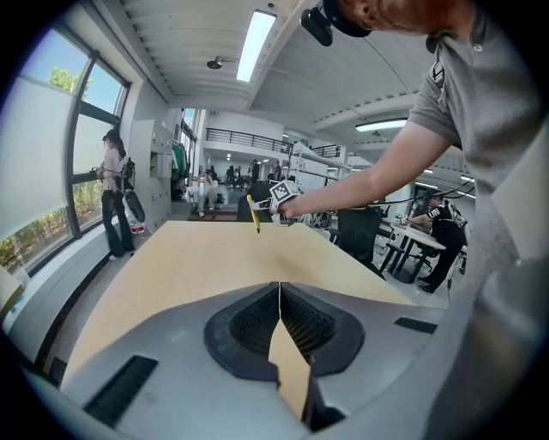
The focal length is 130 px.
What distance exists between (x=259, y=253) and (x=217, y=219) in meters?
2.428

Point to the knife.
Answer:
(254, 213)

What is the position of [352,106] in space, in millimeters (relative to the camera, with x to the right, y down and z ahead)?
(1547, -2342, 1976)

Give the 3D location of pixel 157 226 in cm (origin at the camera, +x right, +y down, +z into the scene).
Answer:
(-210.1, 12.4, 179.0)

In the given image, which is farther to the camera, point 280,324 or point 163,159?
point 163,159

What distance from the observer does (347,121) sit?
8.440 feet

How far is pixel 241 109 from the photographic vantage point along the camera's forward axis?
8.082ft

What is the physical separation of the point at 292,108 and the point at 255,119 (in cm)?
487.3

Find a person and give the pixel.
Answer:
(114,193)

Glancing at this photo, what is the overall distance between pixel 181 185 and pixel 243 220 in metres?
3.375

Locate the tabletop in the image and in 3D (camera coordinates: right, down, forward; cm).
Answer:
[197, 257], at (-31.5, 15.0, 45.4)

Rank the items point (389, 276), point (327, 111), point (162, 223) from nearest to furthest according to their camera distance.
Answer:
point (389, 276)
point (162, 223)
point (327, 111)

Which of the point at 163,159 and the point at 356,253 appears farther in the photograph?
the point at 163,159

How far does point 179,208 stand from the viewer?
273.4cm

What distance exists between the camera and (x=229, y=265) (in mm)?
453

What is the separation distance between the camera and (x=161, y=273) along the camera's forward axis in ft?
1.062

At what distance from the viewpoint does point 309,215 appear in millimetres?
3302

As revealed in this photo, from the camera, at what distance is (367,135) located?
2.944 meters

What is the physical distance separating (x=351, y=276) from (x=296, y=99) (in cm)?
324.7

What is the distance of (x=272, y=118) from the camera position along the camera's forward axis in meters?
2.888
